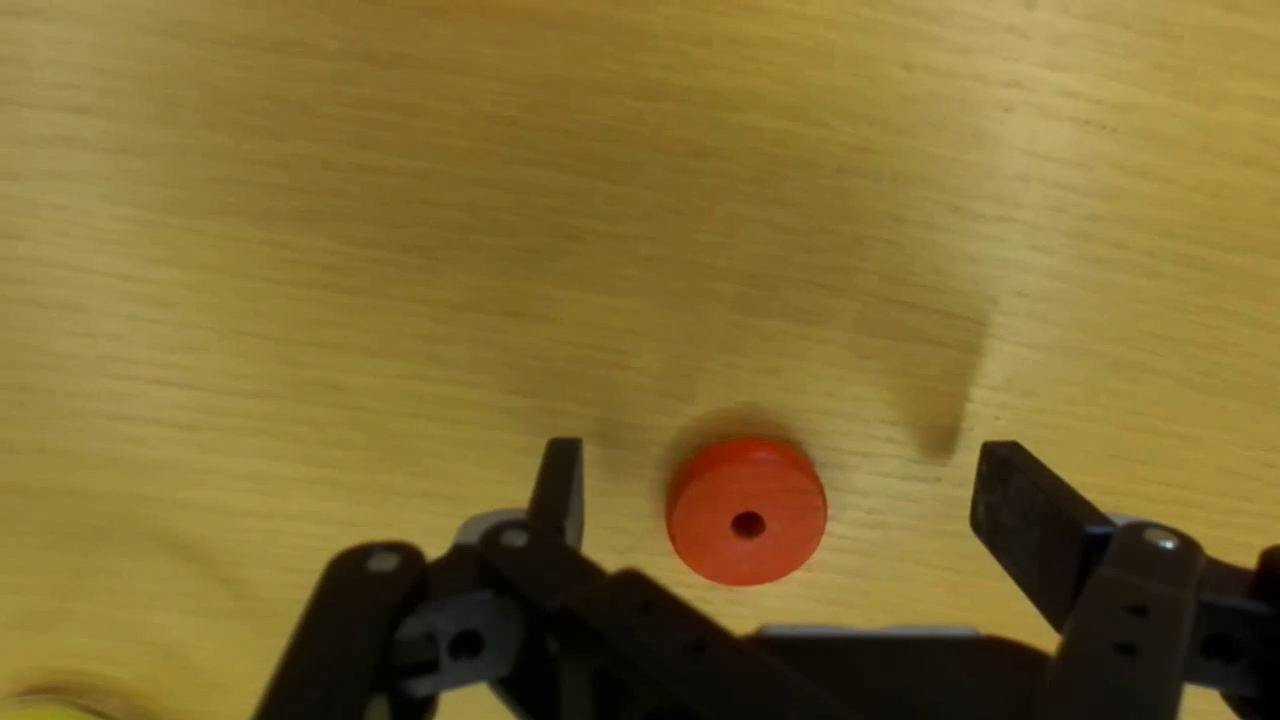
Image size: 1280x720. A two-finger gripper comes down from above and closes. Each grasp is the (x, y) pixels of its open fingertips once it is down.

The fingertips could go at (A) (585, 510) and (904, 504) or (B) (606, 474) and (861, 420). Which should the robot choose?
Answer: A

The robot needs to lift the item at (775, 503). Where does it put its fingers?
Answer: [[624, 534], [870, 484]]

